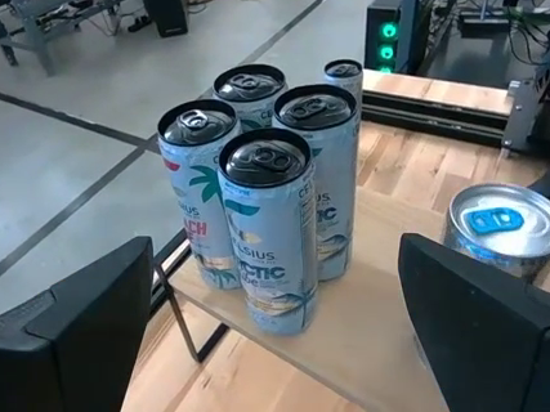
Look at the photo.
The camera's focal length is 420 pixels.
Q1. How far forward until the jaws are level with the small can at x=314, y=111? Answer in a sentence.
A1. The small can at x=314, y=111 lies ahead of the gripper tips, along the gripper axis, by 166 mm.

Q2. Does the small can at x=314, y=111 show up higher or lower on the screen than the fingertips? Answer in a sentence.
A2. In the shot, the small can at x=314, y=111 appears higher than the fingertips.

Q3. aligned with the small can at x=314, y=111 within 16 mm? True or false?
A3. false

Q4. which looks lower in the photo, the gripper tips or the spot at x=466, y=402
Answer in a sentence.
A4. The spot at x=466, y=402 is lower in the photo.

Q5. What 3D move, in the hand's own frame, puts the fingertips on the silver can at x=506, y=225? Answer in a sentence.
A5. Measured from the fingertips in the end effector's frame, the silver can at x=506, y=225 lies 125 mm to the right, 35 mm down and 91 mm forward.

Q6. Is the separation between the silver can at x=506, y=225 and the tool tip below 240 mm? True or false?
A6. true

